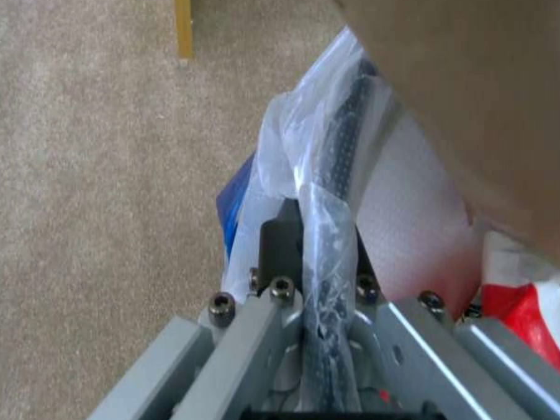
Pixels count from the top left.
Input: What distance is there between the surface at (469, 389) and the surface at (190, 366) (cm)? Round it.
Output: about 6 centimeters
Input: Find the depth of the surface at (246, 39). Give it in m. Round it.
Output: about 0.60 meters
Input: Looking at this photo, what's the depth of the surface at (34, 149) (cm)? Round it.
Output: about 44 centimeters
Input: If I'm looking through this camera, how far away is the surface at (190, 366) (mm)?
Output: about 74 millimeters
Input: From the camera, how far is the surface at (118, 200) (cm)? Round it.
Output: about 44 centimeters
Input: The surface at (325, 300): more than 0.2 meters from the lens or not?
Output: no
